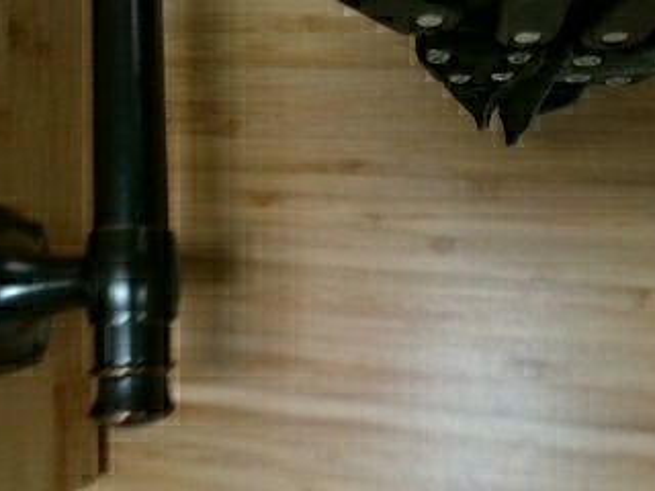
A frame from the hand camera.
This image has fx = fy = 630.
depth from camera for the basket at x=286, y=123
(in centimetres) not visible
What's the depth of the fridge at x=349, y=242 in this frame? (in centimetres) no fridge in this image
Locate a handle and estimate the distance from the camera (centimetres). x=127, y=152, 20.3cm
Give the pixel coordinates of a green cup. not visible
